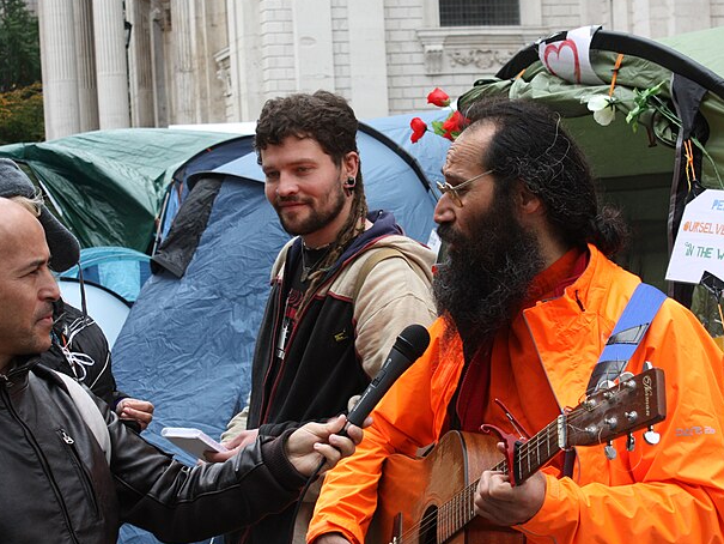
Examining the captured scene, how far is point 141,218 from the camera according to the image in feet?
46.7

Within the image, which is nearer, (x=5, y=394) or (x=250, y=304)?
(x=5, y=394)

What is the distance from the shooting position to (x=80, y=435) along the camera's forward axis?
2891mm

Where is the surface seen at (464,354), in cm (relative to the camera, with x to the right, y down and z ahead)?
(28, 22, 320)

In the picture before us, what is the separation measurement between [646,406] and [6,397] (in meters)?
1.43

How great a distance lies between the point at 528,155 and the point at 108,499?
1.39m

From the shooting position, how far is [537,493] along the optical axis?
2.52 metres

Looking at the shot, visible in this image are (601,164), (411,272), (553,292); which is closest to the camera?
(553,292)

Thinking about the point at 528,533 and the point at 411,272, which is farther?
the point at 411,272

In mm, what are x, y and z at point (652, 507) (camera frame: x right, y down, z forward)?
(628, 508, 2559)

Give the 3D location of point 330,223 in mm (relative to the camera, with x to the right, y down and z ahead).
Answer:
(-104, -162, 3961)

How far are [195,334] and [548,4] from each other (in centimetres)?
2070

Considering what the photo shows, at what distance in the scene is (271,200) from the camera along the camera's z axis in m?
4.03

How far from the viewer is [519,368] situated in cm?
305

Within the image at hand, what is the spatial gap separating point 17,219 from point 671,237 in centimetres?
302

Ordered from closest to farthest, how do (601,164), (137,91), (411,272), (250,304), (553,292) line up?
(553,292)
(411,272)
(601,164)
(250,304)
(137,91)

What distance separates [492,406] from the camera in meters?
3.12

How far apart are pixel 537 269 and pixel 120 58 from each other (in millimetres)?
35729

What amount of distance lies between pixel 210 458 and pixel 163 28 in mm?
42876

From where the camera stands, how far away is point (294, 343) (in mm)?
3918

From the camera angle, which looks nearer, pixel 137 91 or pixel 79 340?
pixel 79 340

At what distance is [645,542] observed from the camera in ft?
8.42

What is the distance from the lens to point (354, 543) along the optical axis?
3.29 meters
